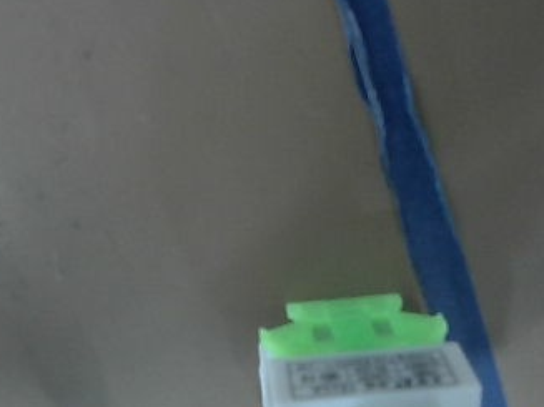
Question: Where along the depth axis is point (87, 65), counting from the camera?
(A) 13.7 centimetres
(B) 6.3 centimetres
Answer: A

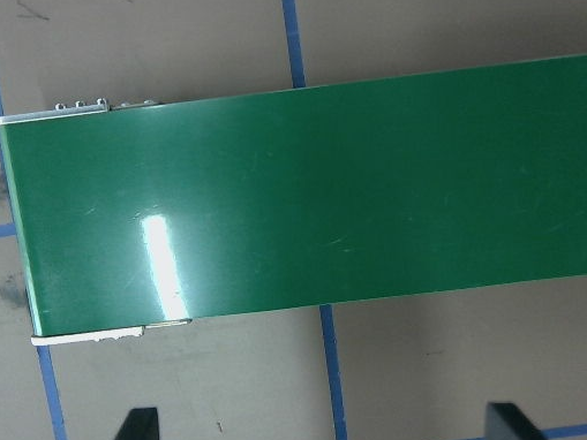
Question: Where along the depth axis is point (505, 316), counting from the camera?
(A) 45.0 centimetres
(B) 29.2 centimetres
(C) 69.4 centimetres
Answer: A

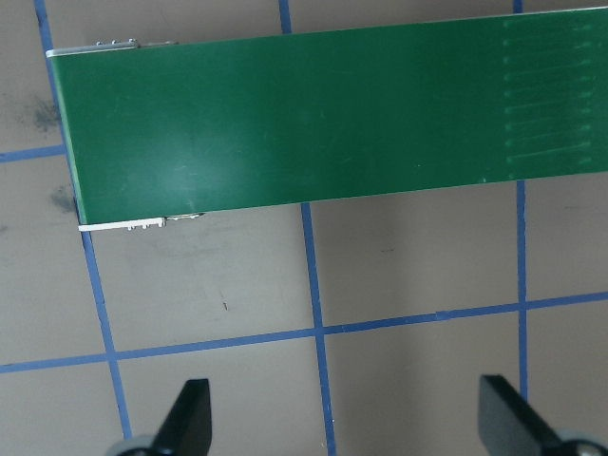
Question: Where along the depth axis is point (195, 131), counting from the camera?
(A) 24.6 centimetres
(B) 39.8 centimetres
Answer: B

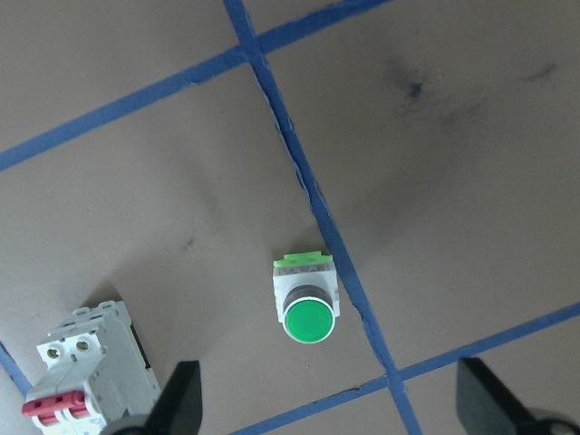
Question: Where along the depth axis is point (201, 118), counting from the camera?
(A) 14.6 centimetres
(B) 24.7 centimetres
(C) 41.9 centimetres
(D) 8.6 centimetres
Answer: B

